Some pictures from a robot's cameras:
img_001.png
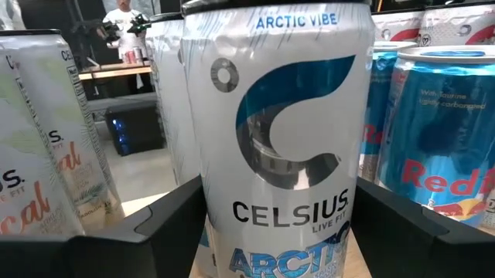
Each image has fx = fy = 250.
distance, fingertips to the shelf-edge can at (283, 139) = 0.048 m
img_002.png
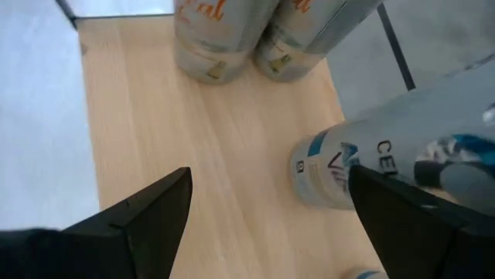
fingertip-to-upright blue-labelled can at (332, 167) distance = 0.044 m
